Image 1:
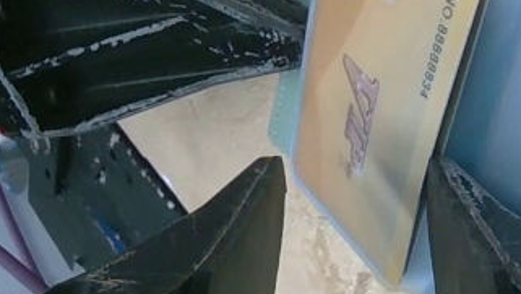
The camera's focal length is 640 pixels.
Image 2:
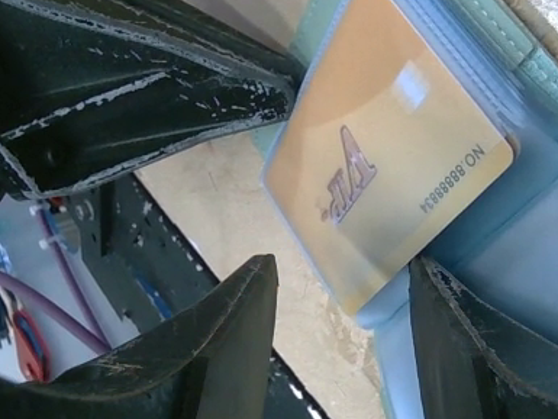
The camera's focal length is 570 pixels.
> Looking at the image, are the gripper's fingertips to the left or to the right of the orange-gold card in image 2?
Left.
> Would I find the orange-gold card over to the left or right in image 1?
Right.
